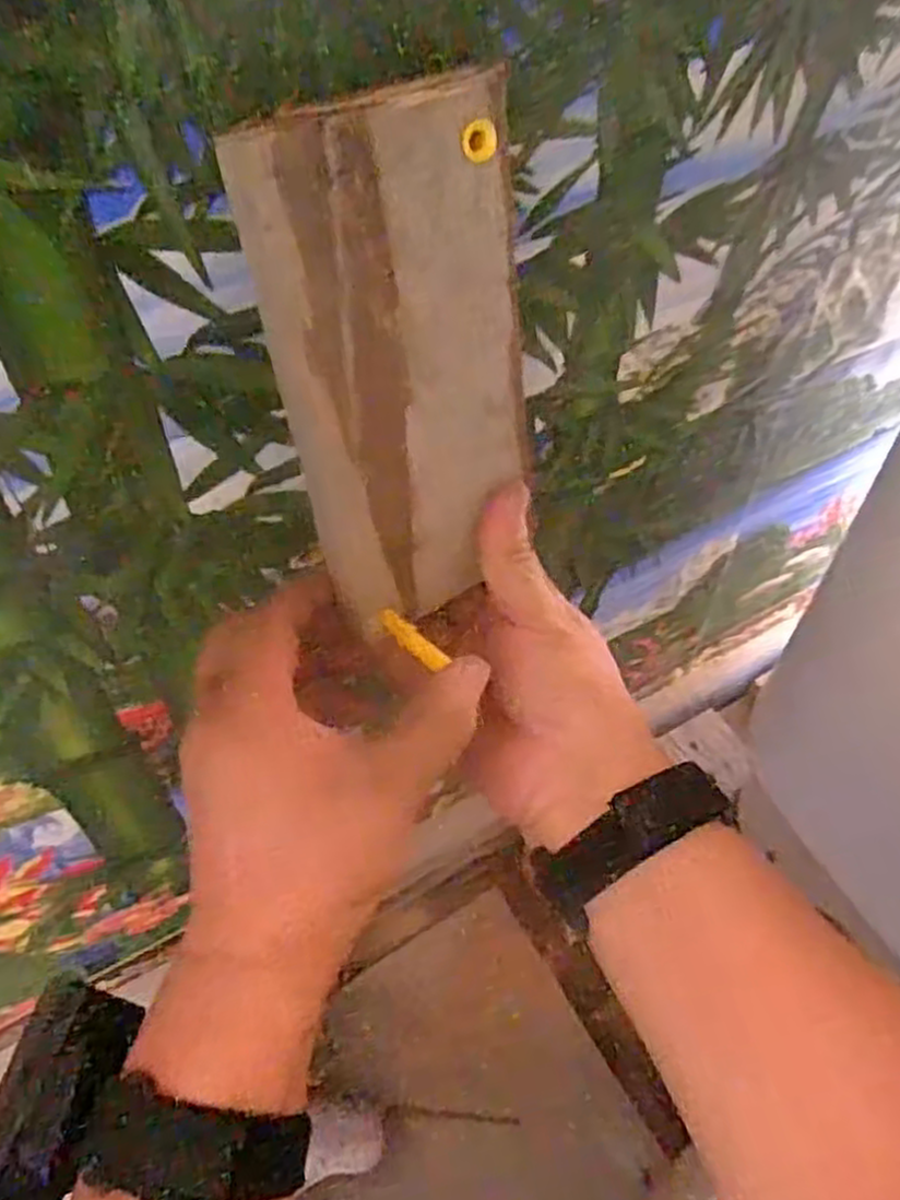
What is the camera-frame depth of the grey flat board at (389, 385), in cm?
29.0
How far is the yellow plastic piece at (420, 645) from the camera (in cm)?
32.3
